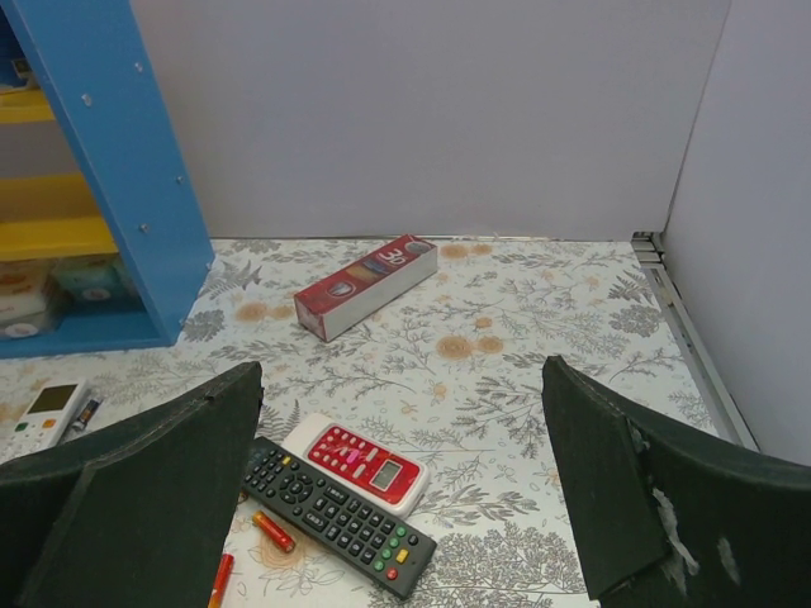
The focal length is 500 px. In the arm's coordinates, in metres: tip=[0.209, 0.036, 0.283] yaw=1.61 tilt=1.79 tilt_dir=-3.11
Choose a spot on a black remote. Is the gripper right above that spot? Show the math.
Black remote: at (373, 538)
Spot straight below the gripper: below the picture
Offset right in the picture ~ -0.040 m
Offset up in the picture ~ 0.083 m
Picture right, in the arm's axes = (cos(yaw), sin(yaw)) = (cos(1.61), sin(1.61)) = (-0.039, 0.999)
Picture up, in the arm's axes = (-sin(yaw), cos(yaw)) = (-0.999, -0.039)
Move = offset right * picture right + offset up * picture up = -0.040 * (-0.039, 0.999) + 0.083 * (-0.999, -0.039) = (-0.081, -0.043) m
Goal = tip + move = (0.209, 0.036) + (-0.081, -0.043) = (0.128, -0.007) m
Length of the move = sqrt((-0.081)**2 + (-0.043)**2) = 0.092 m
Lined up (within 0.02 m)? 0.092 >= 0.02, so no
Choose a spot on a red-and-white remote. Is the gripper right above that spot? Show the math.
Red-and-white remote: at (389, 480)
Spot straight below the gripper: below the picture
Offset right in the picture ~ -0.029 m
Offset up in the picture ~ 0.133 m
Picture right, in the arm's axes = (cos(yaw), sin(yaw)) = (cos(1.61), sin(1.61)) = (-0.039, 0.999)
Picture up, in the arm's axes = (-sin(yaw), cos(yaw)) = (-0.999, -0.039)
Move = offset right * picture right + offset up * picture up = -0.029 * (-0.039, 0.999) + 0.133 * (-0.999, -0.039) = (-0.132, -0.034) m
Goal = tip + move = (0.209, 0.036) + (-0.132, -0.034) = (0.077, 0.002) m
Length of the move = sqrt((-0.132)**2 + (-0.034)**2) = 0.136 m
Lined up (within 0.02 m)? 0.136 >= 0.02, so no
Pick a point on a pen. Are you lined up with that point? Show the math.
Pen: at (283, 541)
Spot straight below the gripper: below the picture
Offset right in the picture ~ -0.110 m
Offset up in the picture ~ 0.085 m
Picture right, in the arm's axes = (cos(yaw), sin(yaw)) = (cos(1.61), sin(1.61)) = (-0.039, 0.999)
Picture up, in the arm's axes = (-sin(yaw), cos(yaw)) = (-0.999, -0.039)
Move = offset right * picture right + offset up * picture up = -0.110 * (-0.039, 0.999) + 0.085 * (-0.999, -0.039) = (-0.081, -0.113) m
Goal = tip + move = (0.209, 0.036) + (-0.081, -0.113) = (0.128, -0.077) m
Length of the move = sqrt((-0.081)**2 + (-0.113)**2) = 0.139 m
Lined up (within 0.02 m)? 0.139 >= 0.02, so no
